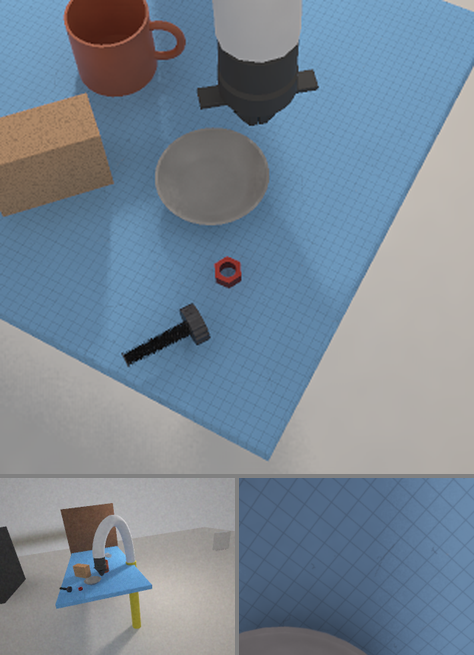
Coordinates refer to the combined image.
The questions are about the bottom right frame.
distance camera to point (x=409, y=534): 14.6 cm
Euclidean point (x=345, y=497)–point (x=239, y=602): 8.4 cm
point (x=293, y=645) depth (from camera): 16.9 cm
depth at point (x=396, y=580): 15.5 cm
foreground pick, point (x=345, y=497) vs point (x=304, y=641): point (x=345, y=497)
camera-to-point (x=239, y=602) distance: 16.8 cm
